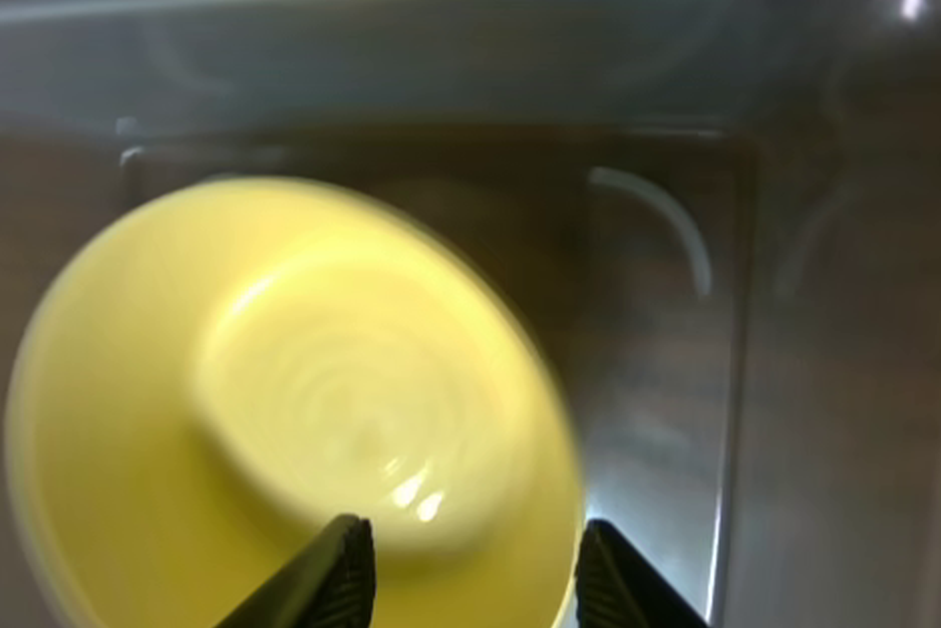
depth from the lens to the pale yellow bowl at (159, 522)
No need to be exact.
The depth is 14 cm.

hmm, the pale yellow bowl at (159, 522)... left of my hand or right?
For the pale yellow bowl at (159, 522), it's left.

